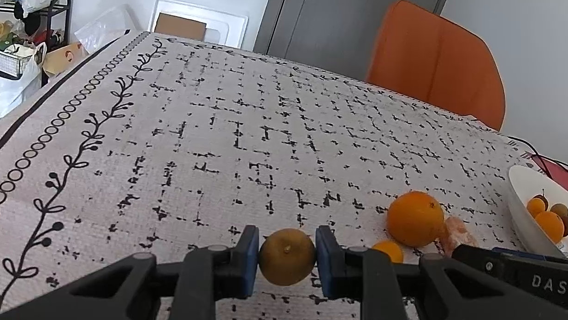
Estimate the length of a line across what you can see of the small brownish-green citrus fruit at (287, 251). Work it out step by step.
Real size ≈ 2.2 cm
Endpoints: (287, 228), (287, 286)
Size in the image = 286 − 228 = 58 px
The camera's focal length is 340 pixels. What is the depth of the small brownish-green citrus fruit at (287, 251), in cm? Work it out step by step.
Distance from the camera = focal length × real size ÷ size in the image = 340 × 2.2 ÷ 58 = 12.9 cm
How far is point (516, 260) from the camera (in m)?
0.148
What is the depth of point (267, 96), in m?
0.357
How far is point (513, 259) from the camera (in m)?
0.150
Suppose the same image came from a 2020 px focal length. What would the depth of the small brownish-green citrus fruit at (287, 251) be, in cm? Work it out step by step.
Distance from the camera = focal length × real size ÷ size in the image = 2020 × 2.2 ÷ 58 = 76.6 cm
